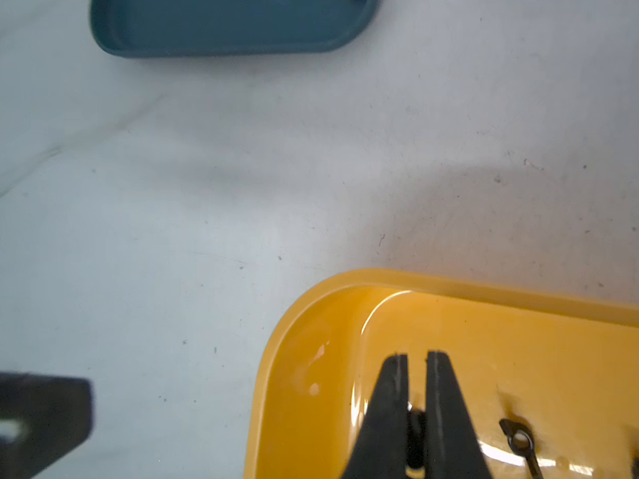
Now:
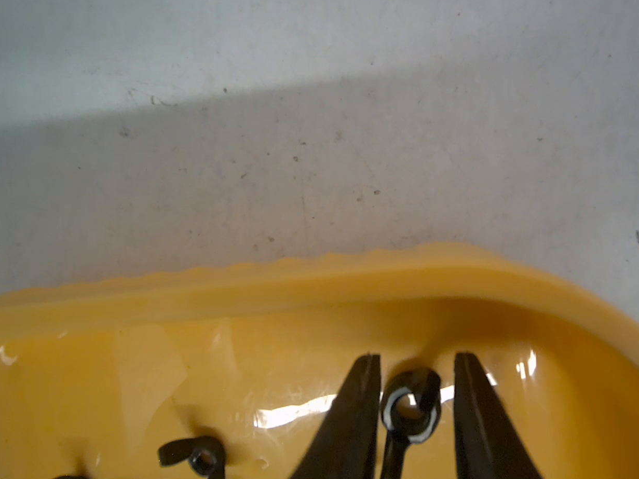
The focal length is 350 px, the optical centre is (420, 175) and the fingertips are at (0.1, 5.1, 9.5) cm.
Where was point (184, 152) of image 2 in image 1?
[542, 203]
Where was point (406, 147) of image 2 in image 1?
out of view
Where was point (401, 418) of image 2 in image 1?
out of view
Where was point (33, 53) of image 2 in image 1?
[443, 113]
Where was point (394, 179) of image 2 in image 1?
out of view
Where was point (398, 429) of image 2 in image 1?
out of view
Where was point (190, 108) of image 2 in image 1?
[553, 173]
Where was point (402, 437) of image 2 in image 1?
out of view
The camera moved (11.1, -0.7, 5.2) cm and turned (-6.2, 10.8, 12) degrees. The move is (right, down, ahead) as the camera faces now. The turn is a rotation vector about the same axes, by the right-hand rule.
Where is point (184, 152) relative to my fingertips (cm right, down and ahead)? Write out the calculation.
Same point in image 1: (542, 203)
Lens distortion: small
With the camera's turn undone = (542, 203) rotated by (6.2, -10.8, -12) degrees = (471, 147)
Shift in x = 471 - 184 = 287 px
Pixels from centre = 471 - 420 = 51 px
Depth = (focal length · move right - pixels from centre · move ahead) / shift = (350 · 11.1 - 51 · 5.2) / 287 = (3885 - 265.2) / 287 = 3619.8 / 287 = 12.6 cm
Right of the camera = (x - centre x) · depth / focal length = (184 - 420) · 12.6 / 350 = -8.5 cm
Down from the camera = (y - centre y) · depth / focal length = (152 - 175) · 12.6 / 350 = -0.8 cm
From the fingertips = (right, down, depth) - fingertips = (-8.5, -0.8, 12.6) - (0.1, 5.1, 9.5) = (-8.6, -5.9, 3.1) cm
If I closed now, would that point be between the fingertips? no
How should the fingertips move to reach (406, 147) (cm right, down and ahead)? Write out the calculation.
Same point in image 1: out of view, so can't triangulate
Estimated depth ≈ 12.1 cm
Right of the camera = (x - centre x) · depth / focal length = (406 - 420) · 12.1 / 350 = -0.5 cm
Down from the camera = (y - centre y) · depth / focal length = (147 - 175) · 12.1 / 350 = -1.0 cm
From the fingertips = (right, down, depth) - fingertips = (-0.5, -1.0, 12.1) - (0.1, 5.1, 9.5) = (-0.6, -6.1, 2.6) cm
If I closed now, would that point be between the fingertips? no
